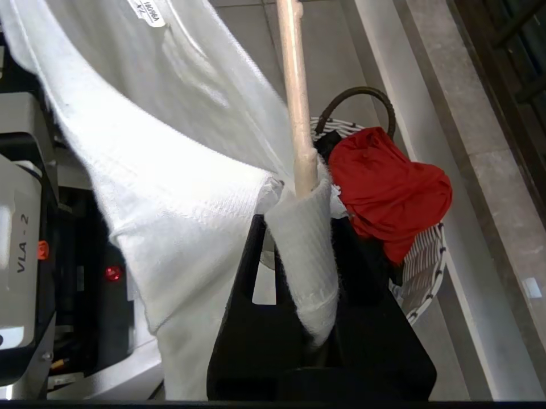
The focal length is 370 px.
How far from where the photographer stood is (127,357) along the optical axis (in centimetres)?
57.3

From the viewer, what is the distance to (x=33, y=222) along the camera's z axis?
400 mm

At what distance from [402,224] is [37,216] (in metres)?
0.49

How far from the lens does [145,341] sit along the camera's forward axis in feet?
1.91

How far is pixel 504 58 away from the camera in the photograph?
80.3cm

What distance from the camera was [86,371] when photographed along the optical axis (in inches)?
22.16

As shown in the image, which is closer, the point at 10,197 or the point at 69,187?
the point at 10,197

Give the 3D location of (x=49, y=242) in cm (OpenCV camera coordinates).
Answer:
(-26.1, 4.4, 42.3)

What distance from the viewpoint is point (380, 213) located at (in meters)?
0.56

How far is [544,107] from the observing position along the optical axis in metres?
0.74

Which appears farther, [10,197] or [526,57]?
[526,57]

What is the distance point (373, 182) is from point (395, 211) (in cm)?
5.6

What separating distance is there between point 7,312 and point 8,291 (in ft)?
0.07

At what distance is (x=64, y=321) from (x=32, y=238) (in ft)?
0.64

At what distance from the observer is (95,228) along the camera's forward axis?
2.053 ft

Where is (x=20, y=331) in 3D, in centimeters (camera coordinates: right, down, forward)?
(-25.7, 12.9, 36.6)

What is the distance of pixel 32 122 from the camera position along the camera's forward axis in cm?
41.2

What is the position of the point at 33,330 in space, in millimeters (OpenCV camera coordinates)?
(-253, 133, 381)

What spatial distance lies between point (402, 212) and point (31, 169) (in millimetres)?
500

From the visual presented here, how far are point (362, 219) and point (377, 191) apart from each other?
0.05 m
